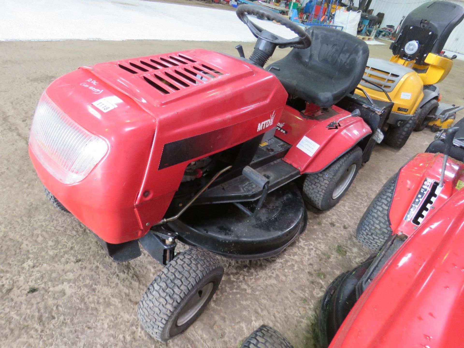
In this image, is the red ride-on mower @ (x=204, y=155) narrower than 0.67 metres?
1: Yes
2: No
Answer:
2
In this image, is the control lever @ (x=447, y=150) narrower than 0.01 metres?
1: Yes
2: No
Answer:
2
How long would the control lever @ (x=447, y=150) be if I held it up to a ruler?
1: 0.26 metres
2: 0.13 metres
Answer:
1
